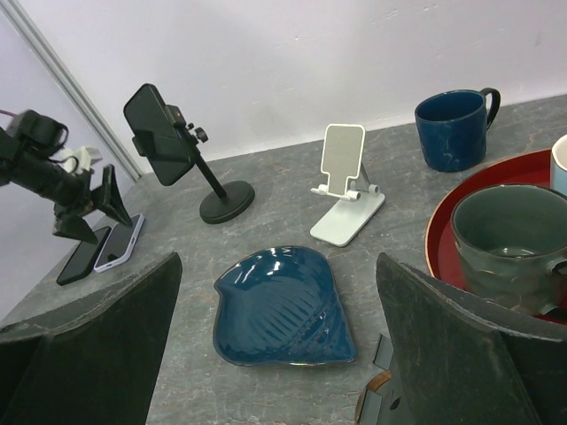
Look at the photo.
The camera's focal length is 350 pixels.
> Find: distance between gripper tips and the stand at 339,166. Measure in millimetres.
I'd put it at 331mm.
